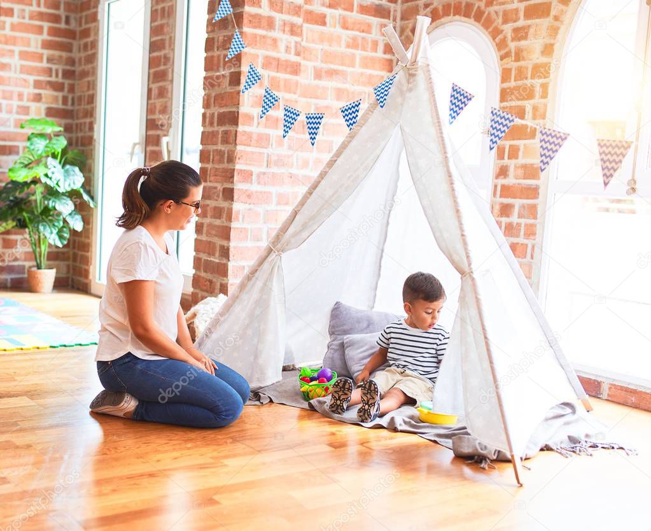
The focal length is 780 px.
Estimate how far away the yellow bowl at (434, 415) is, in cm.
293.2
